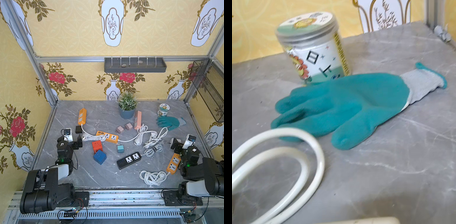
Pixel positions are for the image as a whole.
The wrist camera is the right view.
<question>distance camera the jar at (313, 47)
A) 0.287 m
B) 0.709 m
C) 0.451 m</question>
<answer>A</answer>
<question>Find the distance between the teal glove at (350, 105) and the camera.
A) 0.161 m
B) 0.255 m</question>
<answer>B</answer>
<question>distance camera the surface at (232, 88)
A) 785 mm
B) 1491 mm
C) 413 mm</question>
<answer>C</answer>
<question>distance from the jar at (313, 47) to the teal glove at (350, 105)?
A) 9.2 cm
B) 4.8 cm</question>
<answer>A</answer>
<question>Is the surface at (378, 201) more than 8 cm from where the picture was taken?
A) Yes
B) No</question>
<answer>A</answer>
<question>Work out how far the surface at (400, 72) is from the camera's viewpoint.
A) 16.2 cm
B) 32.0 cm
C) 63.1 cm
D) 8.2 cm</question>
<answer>B</answer>
